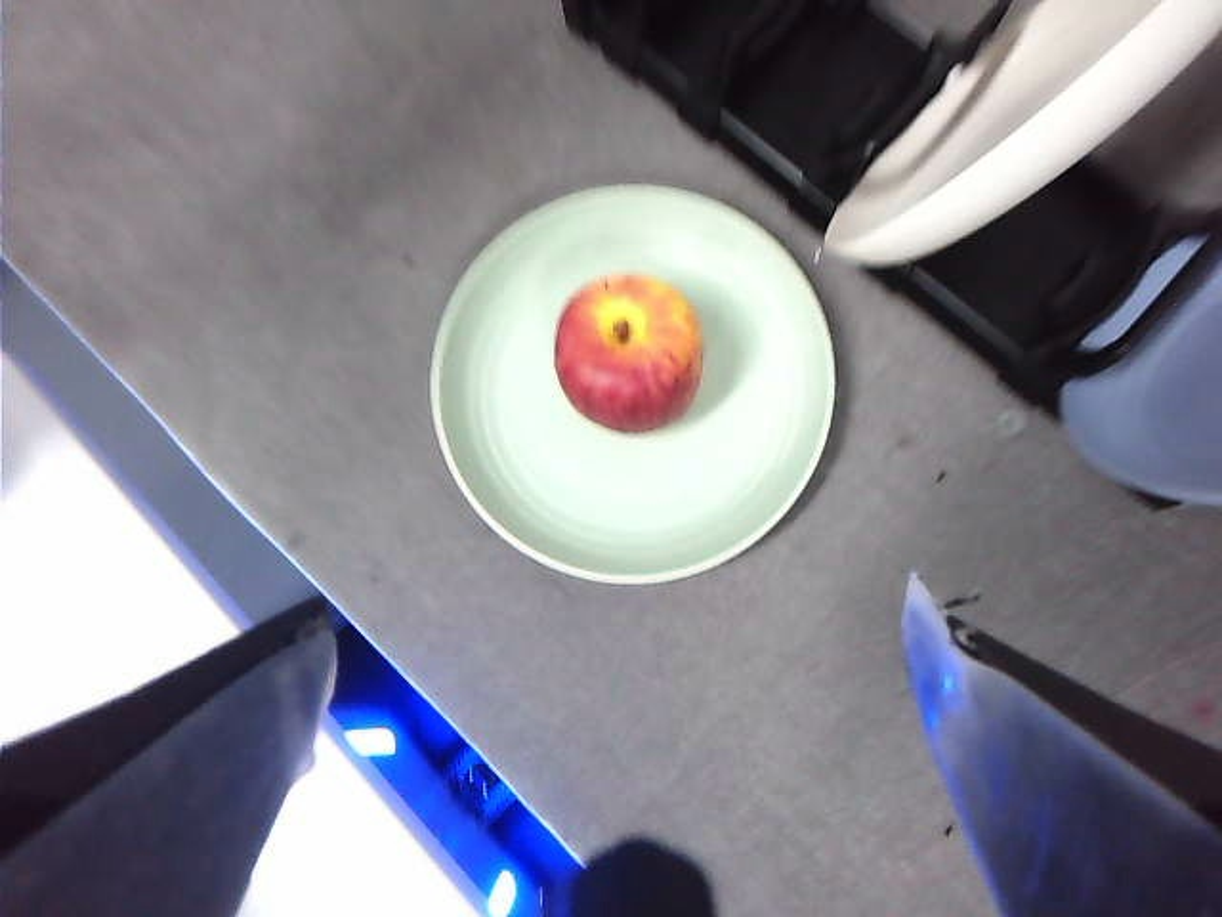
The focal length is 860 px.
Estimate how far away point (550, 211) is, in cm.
44.8
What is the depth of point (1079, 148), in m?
0.285
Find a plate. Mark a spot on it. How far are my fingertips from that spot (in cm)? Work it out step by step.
Where the fingertips would meet: pixel (625, 621), depth ≈ 13.4 cm
Plate: pixel (745, 461), depth ≈ 43.3 cm
Ahead = object depth - fingertip depth = 43.3 - 13.4 = 29.9 cm
Right of the fingertips ≈ 6.0 cm
Down from the fingertips ≈ -2.3 cm
Total distance = √(ahead² + right² + down²) = √(29.9² + 6.0² + (-2.3)²) = 30.6 cm
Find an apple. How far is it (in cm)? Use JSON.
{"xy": [629, 348], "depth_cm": 38.1}
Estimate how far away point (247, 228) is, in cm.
47.8
